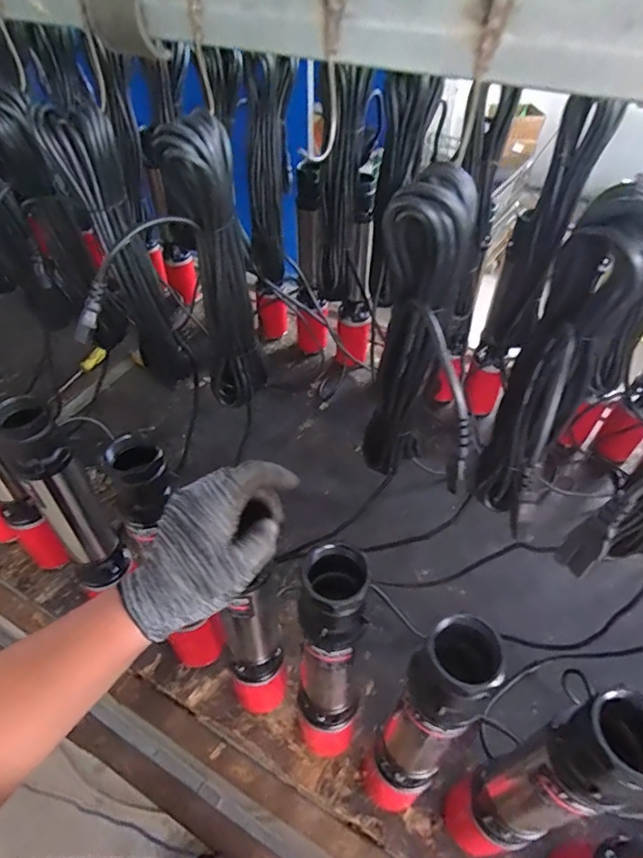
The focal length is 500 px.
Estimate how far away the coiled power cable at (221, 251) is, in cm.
56.5
